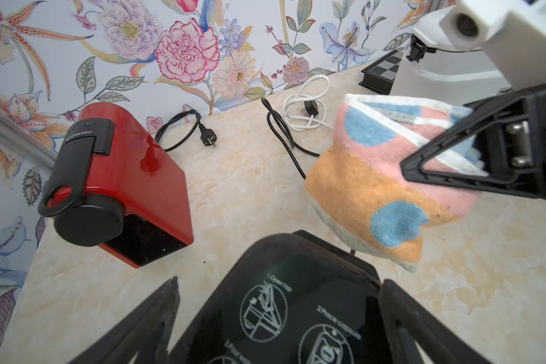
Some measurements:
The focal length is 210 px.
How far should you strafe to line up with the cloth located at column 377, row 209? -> 7.7 centimetres to the right
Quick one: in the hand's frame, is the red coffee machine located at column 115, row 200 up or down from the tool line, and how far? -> 4.6 centimetres down
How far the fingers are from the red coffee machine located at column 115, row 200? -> 24.8 centimetres
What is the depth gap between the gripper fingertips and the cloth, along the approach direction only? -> 7.1 centimetres
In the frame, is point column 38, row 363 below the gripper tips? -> yes
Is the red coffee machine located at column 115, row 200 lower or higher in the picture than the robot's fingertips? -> higher
